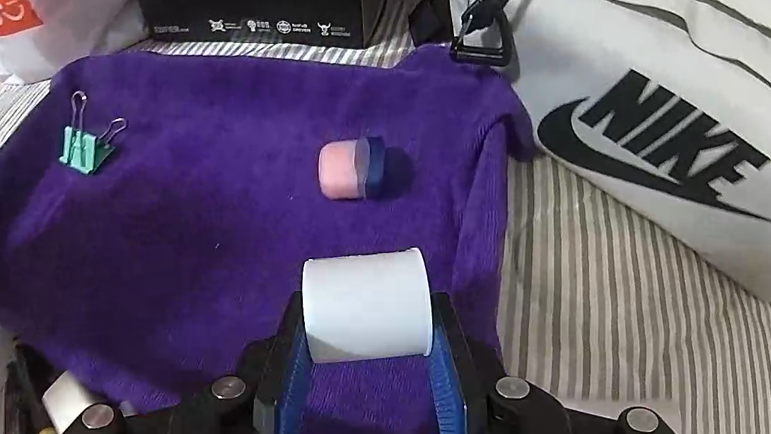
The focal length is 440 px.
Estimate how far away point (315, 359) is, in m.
0.105
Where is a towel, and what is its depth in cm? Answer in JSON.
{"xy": [139, 273], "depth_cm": 20.5}
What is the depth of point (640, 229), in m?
0.217
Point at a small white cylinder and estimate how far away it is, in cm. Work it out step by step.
Pixel: (367, 308)
Opposite edges: (304, 311), (430, 301)
Apparent size = √((430 − 304)² + (311 − 301)²) = 126 px
True size ≈ 3.1 cm
Distance from the camera = focal length × true size ÷ apparent size = 440 × 3.1 ÷ 126 = 10.8 cm
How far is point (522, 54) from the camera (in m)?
0.204
